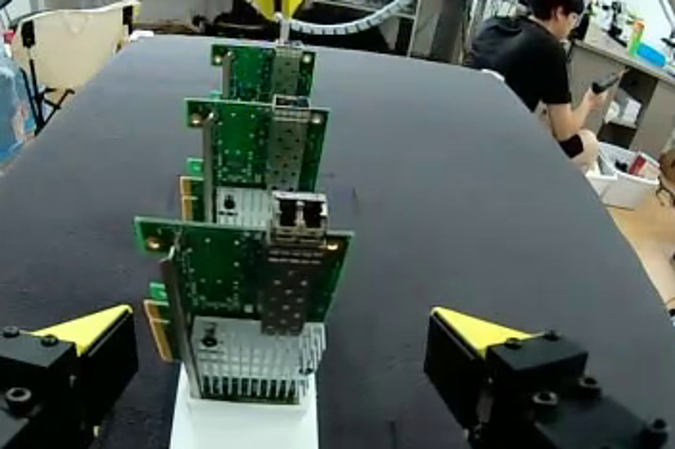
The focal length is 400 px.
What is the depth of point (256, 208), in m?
0.203
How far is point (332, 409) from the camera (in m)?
0.205
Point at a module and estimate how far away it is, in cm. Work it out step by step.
Position in the image: (254, 258)
Edges: (137, 223), (328, 223)
Apparent size = 328 - 137 = 191 px
True size ≈ 5.7 cm
Depth = focal length * true size / apparent size = 400 * 5.7 / 191 = 11.9 cm
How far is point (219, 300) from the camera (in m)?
0.134
